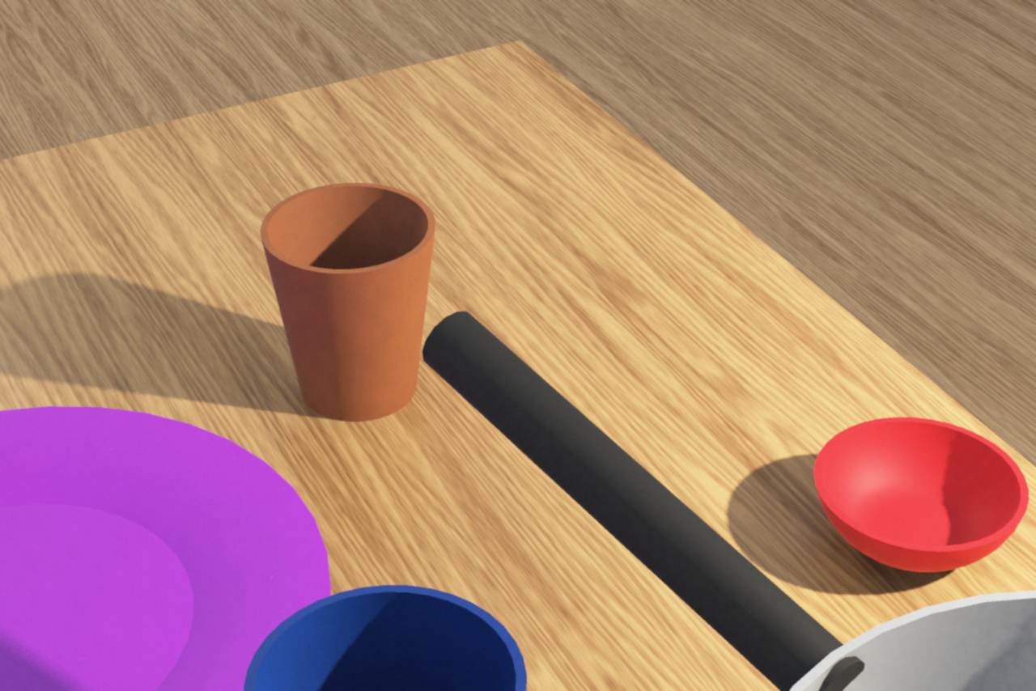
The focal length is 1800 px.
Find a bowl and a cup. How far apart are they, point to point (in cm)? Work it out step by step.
Bowl: at (919, 493), depth ≈ 72.6 cm
Cup: at (354, 309), depth ≈ 73.0 cm
Gap across the image ≈ 24.0 cm
Depth gap = 73.0 - 72.6 = 0.4 cm
Total distance = √(gap across the image² + depth gap²) = √(24.0² + 0.4²) = 24.0 cm
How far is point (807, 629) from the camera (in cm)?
50.3
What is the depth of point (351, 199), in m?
0.777
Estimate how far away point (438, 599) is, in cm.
52.1
